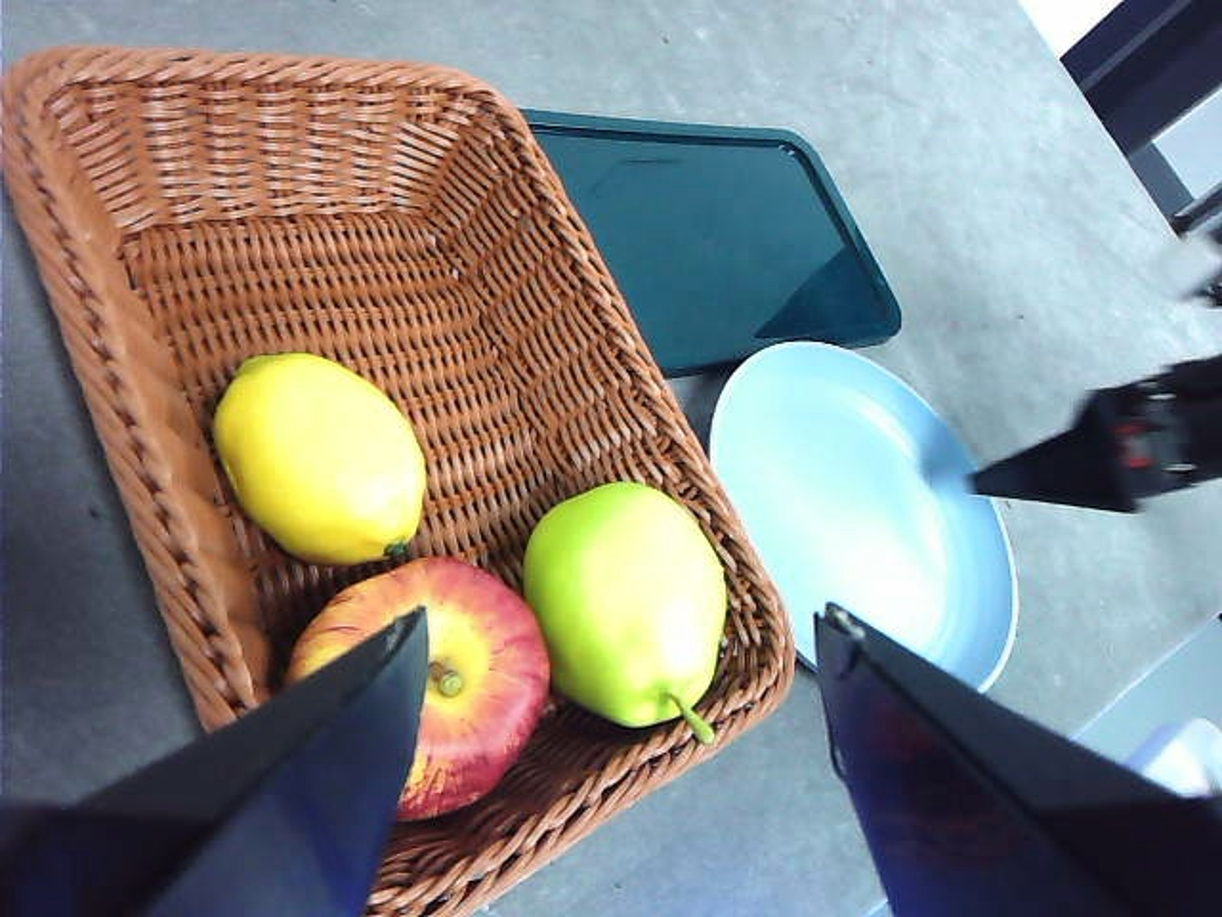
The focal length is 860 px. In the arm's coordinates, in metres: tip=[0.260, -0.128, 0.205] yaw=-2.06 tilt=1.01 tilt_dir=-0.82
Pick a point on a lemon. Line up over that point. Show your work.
Lemon: pixel (319, 453)
Spot straight below the gripper: (345, 838)
Error right in the image ≈ -0.038 m
Error up in the image ≈ 0.099 m
Image right, in the arm's axes = (cos(yaw), sin(yaw)) = (cos(-2.06), sin(-2.06)) = (-0.470, -0.883)
Image up, in the arm's axes = (-sin(yaw), cos(yaw)) = (0.883, -0.470)
Move = error right * image right + error up * image up = -0.038 * (-0.470, -0.883) + 0.099 * (0.883, -0.470) = (0.105, -0.013) m
Goal = tip + move = (0.260, -0.128) + (0.105, -0.013) = (0.365, -0.141) m
Distance to move = sqrt(0.105^2 + (-0.013)^2) = 0.106 m
Lined up before the move (within 0.02 m)? 0.106 >= 0.02, so no
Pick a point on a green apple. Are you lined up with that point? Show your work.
Green apple: pixel (625, 581)
Spot straight below the gripper: (345, 838)
Error right in the image ≈ 0.059 m
Error up in the image ≈ 0.068 m
Image right, in the arm's axes = (cos(yaw), sin(yaw)) = (cos(-2.06), sin(-2.06)) = (-0.470, -0.883)
Image up, in the arm's axes = (-sin(yaw), cos(yaw)) = (0.883, -0.470)
Move = error right * image right + error up * image up = 0.059 * (-0.470, -0.883) + 0.068 * (0.883, -0.470) = (0.032, -0.084) m
Goal = tip + move = (0.260, -0.128) + (0.032, -0.084) = (0.292, -0.212) m
Distance to move = sqrt(0.032^2 + (-0.084)^2) = 0.090 m
Lined up (within 0.02 m)? 0.090 >= 0.02, so no
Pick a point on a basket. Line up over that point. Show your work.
Basket: pixel (222, 209)
Spot straight below the gripper: (345, 838)
Error right in the image ≈ -0.090 m
Error up in the image ≈ 0.223 m
Image right, in the arm's axes = (cos(yaw), sin(yaw)) = (cos(-2.06), sin(-2.06)) = (-0.470, -0.883)
Image up, in the arm's axes = (-sin(yaw), cos(yaw)) = (0.883, -0.470)
Move = error right * image right + error up * image up = -0.090 * (-0.470, -0.883) + 0.223 * (0.883, -0.470) = (0.239, -0.025) m
Goal = tip + move = (0.260, -0.128) + (0.239, -0.025) = (0.499, -0.153) m
Distance to move = sqrt(0.239^2 + (-0.025)^2) = 0.240 m
Lined up before the move (within 0.02 m)? 0.240 >= 0.02, so no
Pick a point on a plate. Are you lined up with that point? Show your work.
Plate: pixel (842, 472)
Spot straight below the gripper: (345, 838)
Error right in the image ≈ 0.232 m
Error up in the image ≈ 0.200 m
Image right, in the arm's axes = (cos(yaw), sin(yaw)) = (cos(-2.06), sin(-2.06)) = (-0.470, -0.883)
Image up, in the arm's axes = (-sin(yaw), cos(yaw)) = (0.883, -0.470)
Move = error right * image right + error up * image up = 0.232 * (-0.470, -0.883) + 0.200 * (0.883, -0.470) = (0.068, -0.299) m
Goal = tip + move = (0.260, -0.128) + (0.068, -0.299) = (0.328, -0.427) m
Distance to move = sqrt(0.068^2 + (-0.299)^2) = 0.307 m
Lined up (within 0.02 m)? 0.307 >= 0.02, so no
